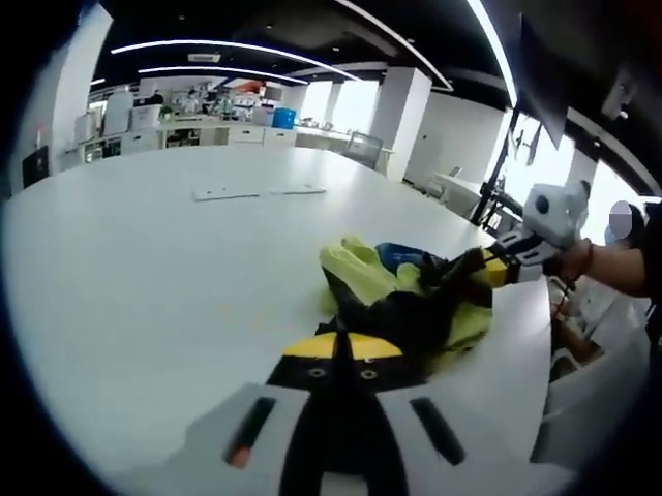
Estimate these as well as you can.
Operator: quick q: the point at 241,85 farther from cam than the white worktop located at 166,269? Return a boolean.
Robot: true
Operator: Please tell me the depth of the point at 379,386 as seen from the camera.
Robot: Around 0.06 meters.
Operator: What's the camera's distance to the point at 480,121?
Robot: I'd say 3.65 meters.
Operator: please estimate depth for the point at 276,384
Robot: The depth is 0.06 meters.
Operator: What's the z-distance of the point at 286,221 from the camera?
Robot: Close to 0.34 meters.
